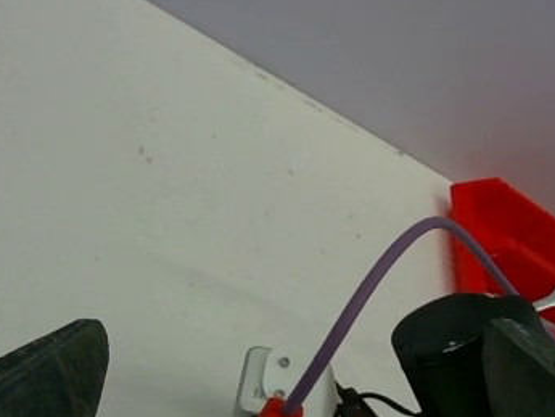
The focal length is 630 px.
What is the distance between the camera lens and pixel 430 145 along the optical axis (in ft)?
2.92

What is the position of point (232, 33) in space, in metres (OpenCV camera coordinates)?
(-0.053, -0.209, 0.779)

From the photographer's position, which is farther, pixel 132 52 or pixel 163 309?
pixel 132 52

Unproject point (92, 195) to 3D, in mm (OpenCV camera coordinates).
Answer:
(-157, -10, 549)

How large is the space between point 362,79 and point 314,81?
0.203 feet

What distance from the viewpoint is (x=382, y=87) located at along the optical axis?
2.702 feet

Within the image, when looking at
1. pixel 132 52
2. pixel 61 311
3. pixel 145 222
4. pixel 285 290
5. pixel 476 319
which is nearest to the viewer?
pixel 476 319

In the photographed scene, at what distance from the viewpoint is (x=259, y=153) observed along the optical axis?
2.341 ft

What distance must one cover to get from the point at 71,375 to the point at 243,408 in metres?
0.19

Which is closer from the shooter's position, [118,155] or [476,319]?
[476,319]

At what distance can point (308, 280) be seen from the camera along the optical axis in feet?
2.10

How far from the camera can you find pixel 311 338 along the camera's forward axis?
0.60 metres

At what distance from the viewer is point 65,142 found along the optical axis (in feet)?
1.86

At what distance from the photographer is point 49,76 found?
23.68 inches

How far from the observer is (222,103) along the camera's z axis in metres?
0.72

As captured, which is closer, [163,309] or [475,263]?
[163,309]

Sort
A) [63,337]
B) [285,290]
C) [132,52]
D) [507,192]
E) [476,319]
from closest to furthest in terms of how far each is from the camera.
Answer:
[63,337] → [476,319] → [285,290] → [132,52] → [507,192]

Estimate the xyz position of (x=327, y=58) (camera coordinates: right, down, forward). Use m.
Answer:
(0.063, -0.185, 0.798)

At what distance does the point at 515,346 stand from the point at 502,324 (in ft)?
0.04

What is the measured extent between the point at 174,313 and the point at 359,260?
0.837ft

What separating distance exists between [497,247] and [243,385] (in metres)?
0.56

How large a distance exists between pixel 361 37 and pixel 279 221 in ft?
0.86

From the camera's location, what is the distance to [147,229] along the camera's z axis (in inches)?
22.07
